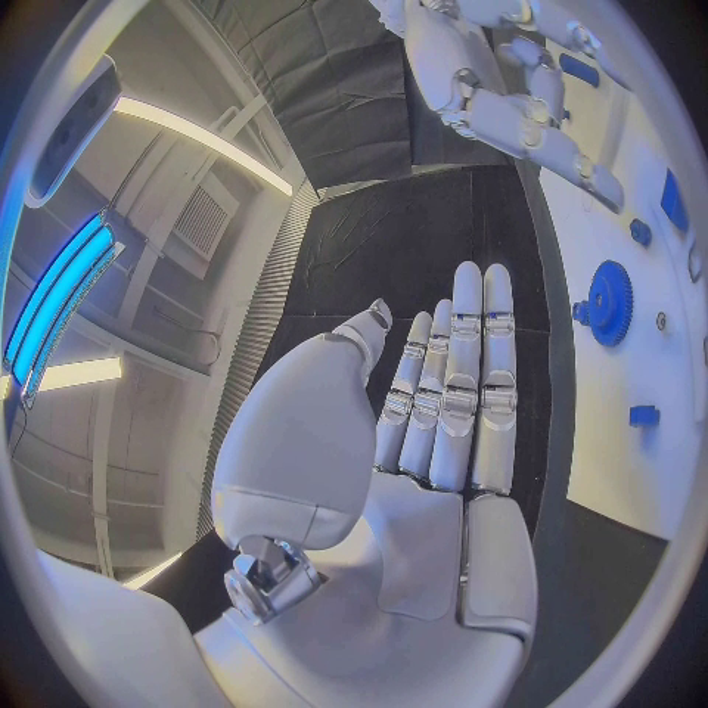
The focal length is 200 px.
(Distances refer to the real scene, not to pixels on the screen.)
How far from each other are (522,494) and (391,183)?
139.7cm

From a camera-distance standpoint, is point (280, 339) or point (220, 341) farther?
point (220, 341)

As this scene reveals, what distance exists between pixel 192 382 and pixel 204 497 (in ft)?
2.514

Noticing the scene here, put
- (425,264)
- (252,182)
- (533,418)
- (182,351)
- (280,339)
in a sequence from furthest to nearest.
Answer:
1. (252,182)
2. (182,351)
3. (280,339)
4. (425,264)
5. (533,418)

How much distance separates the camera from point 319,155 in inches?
43.50

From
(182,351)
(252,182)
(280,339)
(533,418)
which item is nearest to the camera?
(533,418)

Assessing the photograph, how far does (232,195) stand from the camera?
5.922ft

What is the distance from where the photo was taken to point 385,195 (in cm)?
106.5

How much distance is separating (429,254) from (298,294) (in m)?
0.773

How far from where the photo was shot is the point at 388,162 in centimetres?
105.3

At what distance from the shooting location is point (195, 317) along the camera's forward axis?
154.9 centimetres

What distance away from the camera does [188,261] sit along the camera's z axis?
1470 mm

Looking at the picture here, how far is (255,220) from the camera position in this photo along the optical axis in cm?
190.5

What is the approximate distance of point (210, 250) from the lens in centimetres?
165.8

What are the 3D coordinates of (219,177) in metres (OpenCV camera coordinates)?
(-1.558, -1.602, 1.593)

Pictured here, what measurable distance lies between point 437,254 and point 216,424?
1663 millimetres

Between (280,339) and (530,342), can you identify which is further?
(280,339)

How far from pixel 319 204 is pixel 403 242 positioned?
2.960 ft

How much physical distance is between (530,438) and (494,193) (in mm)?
851

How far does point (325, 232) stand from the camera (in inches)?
48.21

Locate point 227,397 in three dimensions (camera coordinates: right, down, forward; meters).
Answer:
(-0.953, 0.245, 1.277)

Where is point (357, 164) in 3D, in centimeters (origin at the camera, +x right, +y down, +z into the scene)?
(-0.1, -102.4, 111.1)
